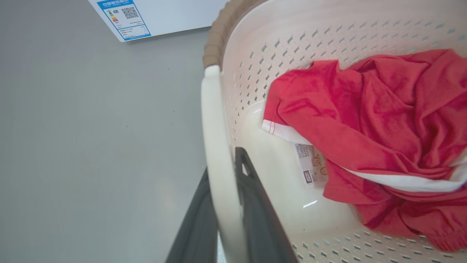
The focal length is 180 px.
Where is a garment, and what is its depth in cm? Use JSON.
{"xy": [377, 111], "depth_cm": 18.6}
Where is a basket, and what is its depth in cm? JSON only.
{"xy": [271, 35], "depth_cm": 14.6}
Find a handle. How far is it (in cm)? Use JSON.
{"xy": [221, 27], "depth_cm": 10.1}
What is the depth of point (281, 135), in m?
0.231
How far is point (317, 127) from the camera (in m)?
0.192
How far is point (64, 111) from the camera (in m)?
0.233
